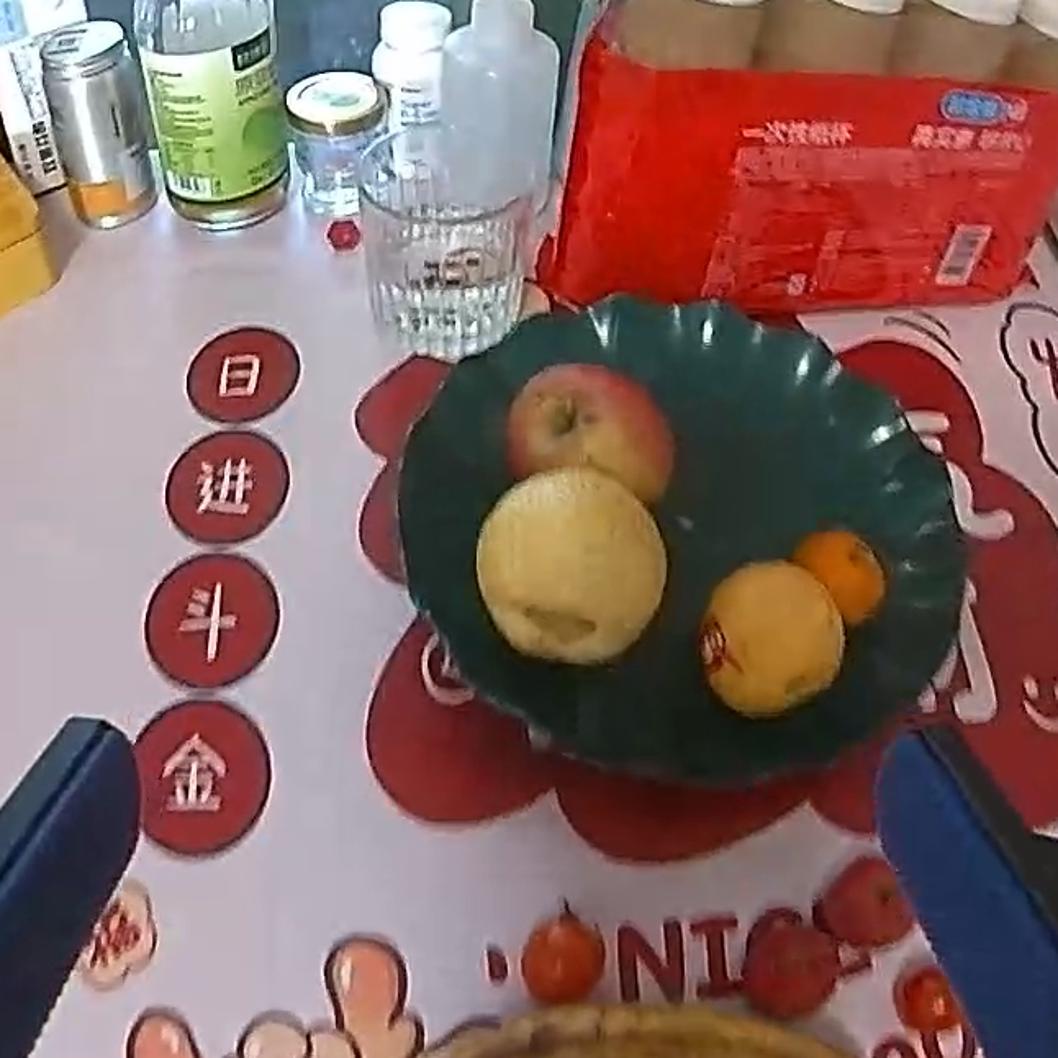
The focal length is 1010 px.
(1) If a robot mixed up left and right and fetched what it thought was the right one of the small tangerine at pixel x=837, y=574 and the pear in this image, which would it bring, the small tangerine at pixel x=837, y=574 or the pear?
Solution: the pear
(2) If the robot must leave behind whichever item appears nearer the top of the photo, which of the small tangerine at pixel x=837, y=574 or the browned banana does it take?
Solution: the browned banana
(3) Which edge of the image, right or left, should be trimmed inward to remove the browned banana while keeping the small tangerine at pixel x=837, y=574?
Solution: left
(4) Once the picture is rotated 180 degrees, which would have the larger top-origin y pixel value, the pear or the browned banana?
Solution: the pear
